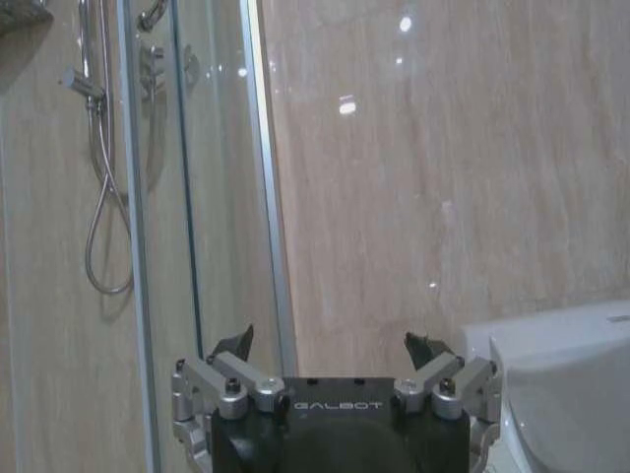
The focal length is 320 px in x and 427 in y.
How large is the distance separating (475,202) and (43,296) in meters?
1.199

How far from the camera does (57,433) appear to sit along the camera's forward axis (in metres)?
0.883

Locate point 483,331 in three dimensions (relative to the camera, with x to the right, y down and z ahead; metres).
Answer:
(0.299, 0.126, 0.568)

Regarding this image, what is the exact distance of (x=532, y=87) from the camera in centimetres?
74.3

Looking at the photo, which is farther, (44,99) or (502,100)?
(44,99)

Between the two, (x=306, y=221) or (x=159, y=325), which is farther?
(x=306, y=221)

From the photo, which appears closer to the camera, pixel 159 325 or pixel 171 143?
pixel 159 325

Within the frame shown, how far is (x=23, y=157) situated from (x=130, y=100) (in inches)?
33.59

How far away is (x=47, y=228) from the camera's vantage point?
930mm

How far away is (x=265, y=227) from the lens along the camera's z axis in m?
0.774

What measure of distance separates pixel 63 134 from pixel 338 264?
2.835 ft

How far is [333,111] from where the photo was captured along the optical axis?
2.710ft

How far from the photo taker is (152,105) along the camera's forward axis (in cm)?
43.0

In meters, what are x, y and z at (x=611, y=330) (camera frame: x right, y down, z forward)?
(0.361, 0.085, 0.384)

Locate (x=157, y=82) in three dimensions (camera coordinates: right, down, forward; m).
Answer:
(-0.223, -0.164, 0.444)

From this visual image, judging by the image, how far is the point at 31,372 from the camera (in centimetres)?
91.1

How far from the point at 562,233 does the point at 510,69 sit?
312 mm

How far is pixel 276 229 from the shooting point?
2.564 feet

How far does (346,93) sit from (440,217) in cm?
33.4

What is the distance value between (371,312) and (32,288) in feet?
3.213

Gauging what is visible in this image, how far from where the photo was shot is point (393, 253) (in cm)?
76.0

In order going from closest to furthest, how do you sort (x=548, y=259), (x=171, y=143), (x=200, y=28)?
1. (x=171, y=143)
2. (x=200, y=28)
3. (x=548, y=259)

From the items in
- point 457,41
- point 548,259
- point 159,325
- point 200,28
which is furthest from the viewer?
point 457,41
